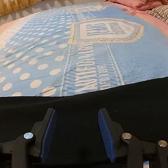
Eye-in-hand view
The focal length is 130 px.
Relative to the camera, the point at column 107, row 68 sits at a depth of 29.5cm.
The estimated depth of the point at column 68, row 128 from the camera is 18.6cm.
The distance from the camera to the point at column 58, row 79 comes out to 29.2cm.
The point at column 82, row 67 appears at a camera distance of 31.7cm.
